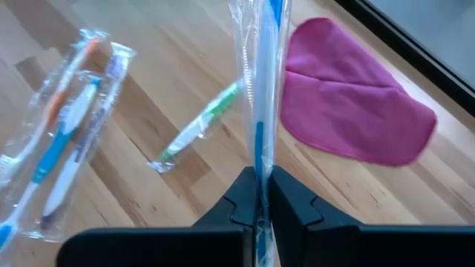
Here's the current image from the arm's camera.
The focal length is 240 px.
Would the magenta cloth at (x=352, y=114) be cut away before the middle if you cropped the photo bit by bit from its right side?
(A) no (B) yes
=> B
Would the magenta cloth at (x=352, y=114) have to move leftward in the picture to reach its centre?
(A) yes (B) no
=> A
